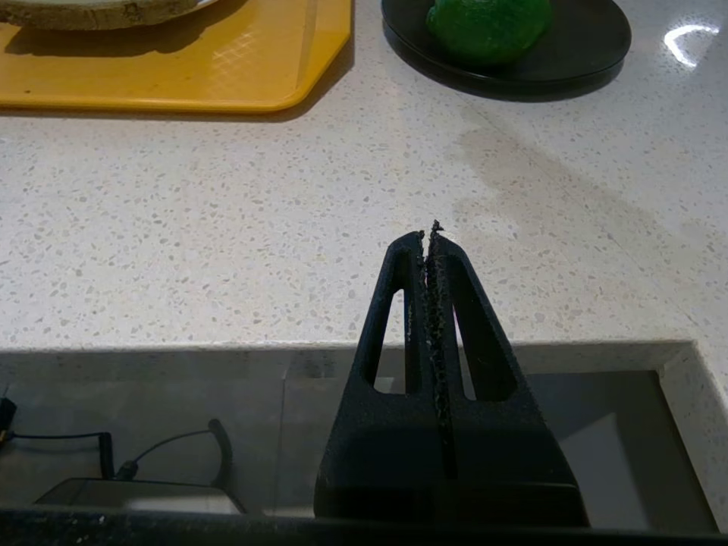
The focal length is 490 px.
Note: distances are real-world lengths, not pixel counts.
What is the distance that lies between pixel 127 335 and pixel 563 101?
32.6 cm

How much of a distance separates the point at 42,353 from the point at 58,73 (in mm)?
221

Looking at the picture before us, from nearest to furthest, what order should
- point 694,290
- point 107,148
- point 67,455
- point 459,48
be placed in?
point 694,290, point 107,148, point 459,48, point 67,455

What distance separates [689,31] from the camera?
1.382 ft

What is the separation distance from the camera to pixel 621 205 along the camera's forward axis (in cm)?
29.4

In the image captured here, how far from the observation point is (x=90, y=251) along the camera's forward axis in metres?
0.26

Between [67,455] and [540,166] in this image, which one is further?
[67,455]

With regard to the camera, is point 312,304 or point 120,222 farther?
point 120,222

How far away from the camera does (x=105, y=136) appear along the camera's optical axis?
31.1cm

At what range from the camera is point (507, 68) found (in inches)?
13.98

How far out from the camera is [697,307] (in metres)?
0.25

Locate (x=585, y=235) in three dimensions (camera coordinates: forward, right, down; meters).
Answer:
(0.279, 0.128, -0.022)

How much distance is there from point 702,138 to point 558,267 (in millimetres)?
177

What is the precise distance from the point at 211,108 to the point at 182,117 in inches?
0.84

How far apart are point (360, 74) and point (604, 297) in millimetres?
233

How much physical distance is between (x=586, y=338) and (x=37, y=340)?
10.44 inches

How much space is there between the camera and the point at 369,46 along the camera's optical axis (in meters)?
0.39

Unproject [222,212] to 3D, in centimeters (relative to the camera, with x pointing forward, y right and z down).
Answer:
(27.8, -8.0, -3.4)

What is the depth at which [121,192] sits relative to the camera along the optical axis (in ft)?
0.93

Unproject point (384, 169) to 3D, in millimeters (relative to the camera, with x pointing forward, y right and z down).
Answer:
(304, 12, -65)

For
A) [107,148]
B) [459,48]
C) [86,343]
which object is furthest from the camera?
[459,48]

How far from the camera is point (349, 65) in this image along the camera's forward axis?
368mm

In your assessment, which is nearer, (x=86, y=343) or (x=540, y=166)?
(x=86, y=343)
